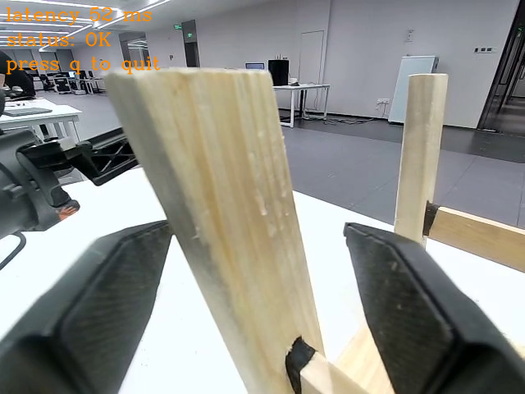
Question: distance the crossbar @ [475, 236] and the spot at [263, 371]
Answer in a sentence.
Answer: The distance separating the crossbar @ [475, 236] and the spot at [263, 371] is roughly 22.2 cm.

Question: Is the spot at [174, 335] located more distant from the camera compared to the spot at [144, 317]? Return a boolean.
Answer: true

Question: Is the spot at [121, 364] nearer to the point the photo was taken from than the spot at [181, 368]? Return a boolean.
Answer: true

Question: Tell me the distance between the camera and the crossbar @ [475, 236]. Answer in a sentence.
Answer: In camera coordinates, the crossbar @ [475, 236] has a depth of 21.4 cm.

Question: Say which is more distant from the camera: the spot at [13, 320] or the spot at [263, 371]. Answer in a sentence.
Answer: In this photo, of the spot at [13, 320] and the spot at [263, 371], the more distant one is the spot at [13, 320].

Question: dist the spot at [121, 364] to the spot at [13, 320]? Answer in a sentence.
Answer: The segment joining the spot at [121, 364] and the spot at [13, 320] has a length of 31.2 cm.

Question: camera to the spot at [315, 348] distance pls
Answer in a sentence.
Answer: From where the picture was taken, the spot at [315, 348] is about 11.3 cm away.

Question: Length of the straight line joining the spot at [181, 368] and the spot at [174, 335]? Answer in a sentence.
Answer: In the real scene, the spot at [181, 368] and the spot at [174, 335] are separated by 3.8 cm, point to point.

